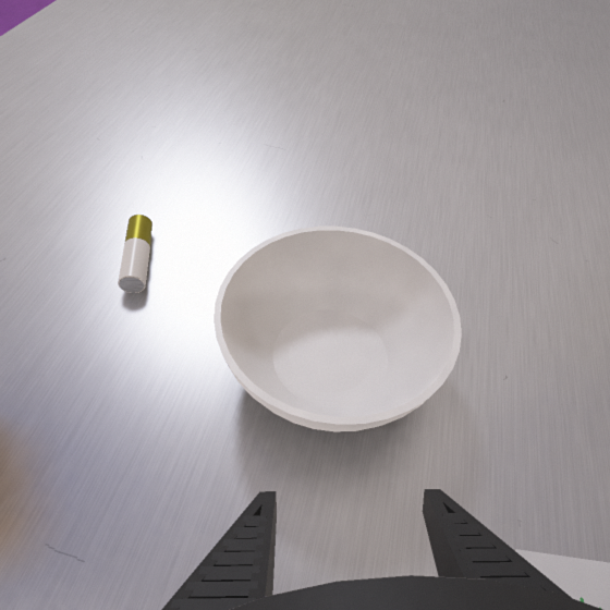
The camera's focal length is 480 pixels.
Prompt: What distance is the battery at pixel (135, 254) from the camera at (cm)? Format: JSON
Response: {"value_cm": 26.7}

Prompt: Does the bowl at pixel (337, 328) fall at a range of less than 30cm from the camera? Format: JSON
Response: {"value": true}

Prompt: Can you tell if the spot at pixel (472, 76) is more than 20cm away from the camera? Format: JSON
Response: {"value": true}

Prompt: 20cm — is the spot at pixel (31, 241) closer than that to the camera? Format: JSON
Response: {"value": false}

